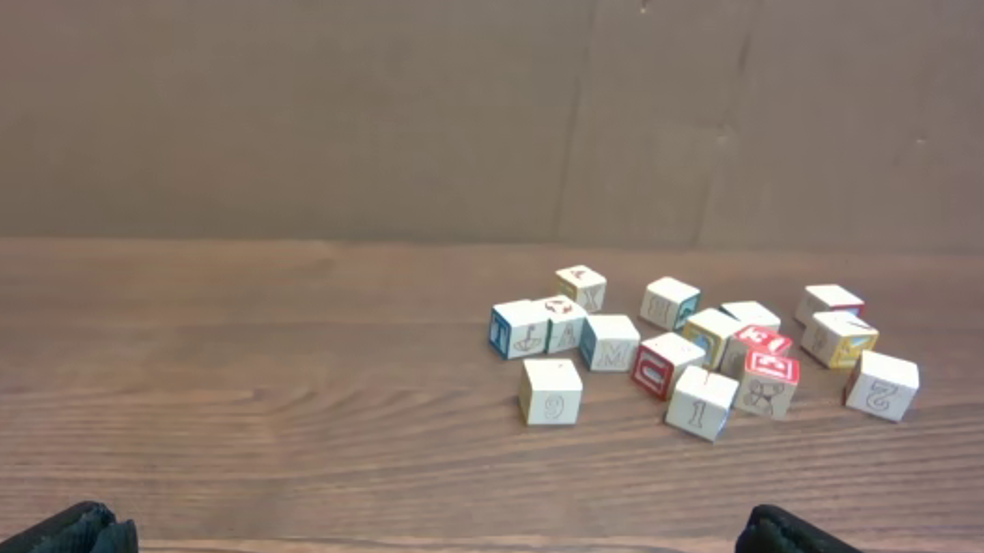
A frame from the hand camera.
1. To get the lettered cube at pixel (x=667, y=354) farther from the gripper, should someone slide it left or right in the camera image?
Right.
2. If you average the pixel positions of the animal cube at pixel (x=551, y=385) and the A-lettered cube at pixel (x=704, y=391), is the result to the right or left of the animal cube at pixel (x=551, y=385)?
Right.
3. Working rightmost-first in the camera view, which should be grasped before the other, the animal cube at pixel (x=551, y=385) or the A-lettered cube at pixel (x=704, y=391)?
The A-lettered cube.
